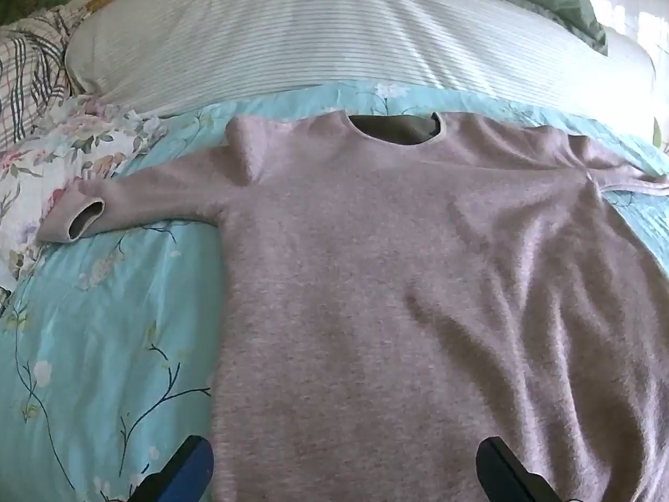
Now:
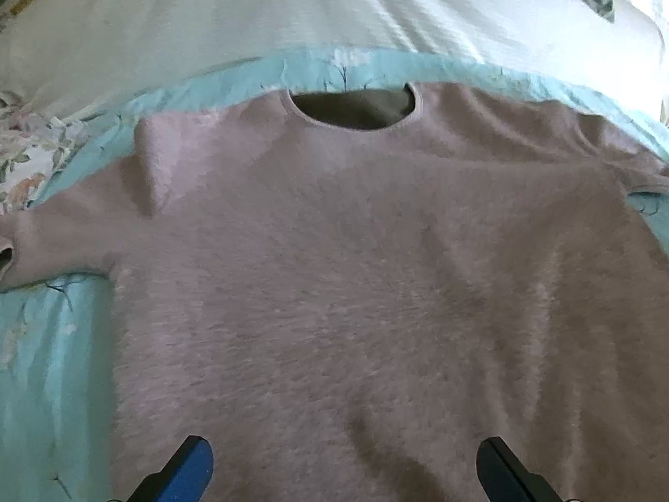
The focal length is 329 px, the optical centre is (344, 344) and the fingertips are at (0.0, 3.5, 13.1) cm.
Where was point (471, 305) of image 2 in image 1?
[480, 245]
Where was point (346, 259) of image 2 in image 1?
[397, 216]
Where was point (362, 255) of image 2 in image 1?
[407, 215]
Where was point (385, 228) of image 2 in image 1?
[422, 201]
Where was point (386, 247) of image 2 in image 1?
[422, 212]
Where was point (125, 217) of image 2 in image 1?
[221, 185]
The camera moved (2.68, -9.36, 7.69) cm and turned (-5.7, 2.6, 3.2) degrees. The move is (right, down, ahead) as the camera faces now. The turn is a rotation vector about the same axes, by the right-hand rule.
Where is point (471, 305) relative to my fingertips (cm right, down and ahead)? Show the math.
In image 1: (480, 245)
Lens distortion: too large to triangulate
Depth by eye ≈ 16.9 cm
Right of the camera ≈ 6.9 cm
Down from the camera ≈ -2.1 cm
From the fingertips = (right, down, depth) - fingertips = (6.9, -2.1, 16.9) - (0.0, 3.5, 13.1) = (6.9, -5.6, 3.8) cm
Between the fingers? no
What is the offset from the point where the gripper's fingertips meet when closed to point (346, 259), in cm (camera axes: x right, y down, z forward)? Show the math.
In image 1: (397, 216)
Lens distortion: too large to triangulate
Depth by eye ≈ 19.0 cm
Right of the camera = (x - centre x) · depth / focal length = (346 - 344) · 19.0 / 329 = 0.1 cm
Down from the camera = (y - centre y) · depth / focal length = (259 - 344) · 19.0 / 329 = -4.9 cm
From the fingertips = (right, down, depth) - fingertips = (0.1, -4.9, 19.0) - (0.0, 3.5, 13.1) = (0.1, -8.4, 5.9) cm
Between the fingers? no
